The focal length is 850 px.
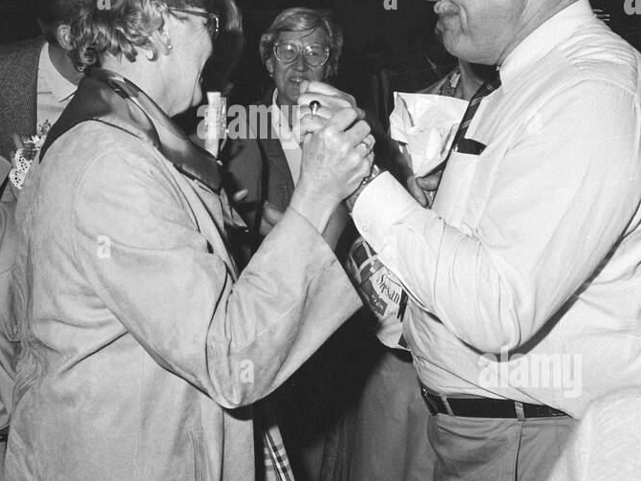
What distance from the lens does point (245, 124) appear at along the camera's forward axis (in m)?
3.01

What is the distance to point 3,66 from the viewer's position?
264 cm

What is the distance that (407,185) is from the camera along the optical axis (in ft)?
6.88

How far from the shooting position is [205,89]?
5.48 feet

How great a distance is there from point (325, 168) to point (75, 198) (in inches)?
15.1

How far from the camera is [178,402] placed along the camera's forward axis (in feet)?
4.49

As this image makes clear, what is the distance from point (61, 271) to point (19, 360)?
0.91 feet

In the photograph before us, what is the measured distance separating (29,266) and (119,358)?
0.23 meters

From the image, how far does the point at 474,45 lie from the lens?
5.46ft

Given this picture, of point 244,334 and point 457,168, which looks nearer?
point 244,334

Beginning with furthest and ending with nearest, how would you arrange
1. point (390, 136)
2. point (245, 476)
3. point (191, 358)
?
point (390, 136)
point (245, 476)
point (191, 358)

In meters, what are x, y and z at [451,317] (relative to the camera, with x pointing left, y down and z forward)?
(-0.20, 0.12, 1.35)

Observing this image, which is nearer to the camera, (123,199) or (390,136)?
(123,199)

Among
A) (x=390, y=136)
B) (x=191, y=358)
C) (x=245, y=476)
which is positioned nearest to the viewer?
(x=191, y=358)

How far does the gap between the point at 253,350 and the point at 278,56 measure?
7.19ft

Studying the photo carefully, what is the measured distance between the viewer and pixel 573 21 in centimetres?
156

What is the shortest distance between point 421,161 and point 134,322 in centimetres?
90

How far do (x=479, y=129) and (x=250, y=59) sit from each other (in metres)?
4.84

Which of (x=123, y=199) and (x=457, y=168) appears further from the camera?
(x=457, y=168)

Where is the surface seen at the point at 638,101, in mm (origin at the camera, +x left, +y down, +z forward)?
(-507, -224, 1395)

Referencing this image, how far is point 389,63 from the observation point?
701 cm

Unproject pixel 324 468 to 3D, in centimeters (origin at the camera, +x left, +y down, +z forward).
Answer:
(-1, 76, 295)

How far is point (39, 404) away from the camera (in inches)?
53.8
